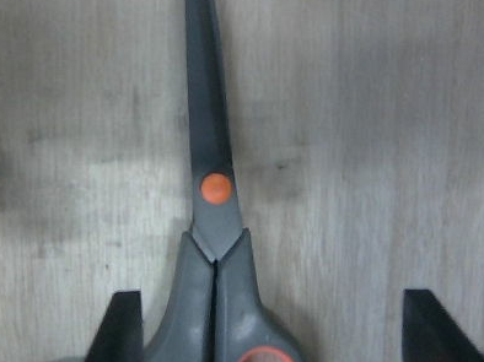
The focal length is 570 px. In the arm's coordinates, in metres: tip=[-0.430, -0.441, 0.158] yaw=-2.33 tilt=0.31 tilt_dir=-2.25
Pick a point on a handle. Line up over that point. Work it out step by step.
Handle: at (245, 330)
Spot straight below the gripper: (235, 276)
Offset right in the picture ≈ 0.002 m
Offset up in the picture ≈ -0.018 m
Picture right, in the arm's axes = (cos(yaw), sin(yaw)) = (cos(-2.33), sin(-2.33)) = (-0.688, -0.725)
Picture up, in the arm's axes = (-sin(yaw), cos(yaw)) = (0.725, -0.688)
Move = offset right × picture right + offset up × picture up = 0.002 × (-0.688, -0.725) + (-0.018) × (0.725, -0.688) = (-0.014, 0.011) m
Target = tip + move = (-0.430, -0.441) + (-0.014, 0.011) = (-0.444, -0.430) m
Length of the move = √((-0.014)² + 0.011²) = 0.018 m
Already lined up (within 0.02 m)? 0.018 < 0.02, so yes
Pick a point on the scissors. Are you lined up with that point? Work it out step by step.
Scissors: at (215, 324)
Spot straight below the gripper: (235, 276)
Offset right in the picture ≈ -0.007 m
Offset up in the picture ≈ -0.016 m
Picture right, in the arm's axes = (cos(yaw), sin(yaw)) = (cos(-2.33), sin(-2.33)) = (-0.688, -0.725)
Picture up, in the arm's axes = (-sin(yaw), cos(yaw)) = (0.725, -0.688)
Move = offset right × picture right + offset up × picture up = -0.007 × (-0.688, -0.725) + (-0.016) × (0.725, -0.688) = (-0.007, 0.016) m
Target = tip + move = (-0.430, -0.441) + (-0.007, 0.016) = (-0.437, -0.425) m
Length of the move = √((-0.007)² + 0.016²) = 0.017 m
Lined up (within 0.02 m)? 0.017 < 0.02, so yes
